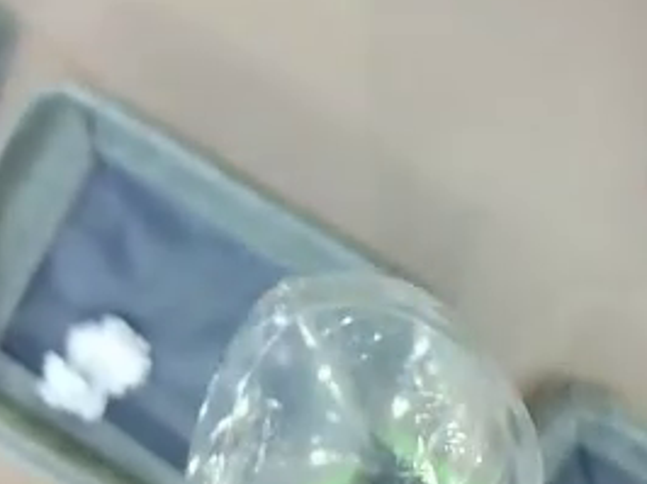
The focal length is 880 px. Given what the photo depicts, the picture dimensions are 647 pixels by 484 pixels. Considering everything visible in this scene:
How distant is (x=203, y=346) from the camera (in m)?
0.588

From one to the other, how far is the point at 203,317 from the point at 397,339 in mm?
474

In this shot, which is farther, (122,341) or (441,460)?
(122,341)

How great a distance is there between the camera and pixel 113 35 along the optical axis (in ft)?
1.965

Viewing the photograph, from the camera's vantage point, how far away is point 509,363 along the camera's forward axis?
0.576 meters

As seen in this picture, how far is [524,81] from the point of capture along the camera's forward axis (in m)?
0.574

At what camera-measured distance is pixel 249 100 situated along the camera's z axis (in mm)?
591

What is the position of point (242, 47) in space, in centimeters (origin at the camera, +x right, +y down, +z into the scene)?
(-5.5, -13.1, 59.1)

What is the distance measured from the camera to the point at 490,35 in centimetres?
57.6

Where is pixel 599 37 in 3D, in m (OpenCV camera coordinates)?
(0.184, -0.136, 0.569)

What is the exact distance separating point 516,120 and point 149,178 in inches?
9.69

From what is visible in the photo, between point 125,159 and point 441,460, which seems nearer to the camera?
point 441,460

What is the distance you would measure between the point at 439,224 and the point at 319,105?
111 mm

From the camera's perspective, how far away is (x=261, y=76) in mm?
590

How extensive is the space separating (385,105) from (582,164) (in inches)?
5.34

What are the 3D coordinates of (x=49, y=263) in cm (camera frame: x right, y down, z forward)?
(-18.8, 1.5, 59.6)

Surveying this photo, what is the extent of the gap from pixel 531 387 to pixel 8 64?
1.398 ft

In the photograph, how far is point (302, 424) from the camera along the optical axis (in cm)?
11.8

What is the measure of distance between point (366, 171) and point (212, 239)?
11.0 centimetres

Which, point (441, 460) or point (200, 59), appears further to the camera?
point (200, 59)

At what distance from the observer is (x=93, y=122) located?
58.0cm
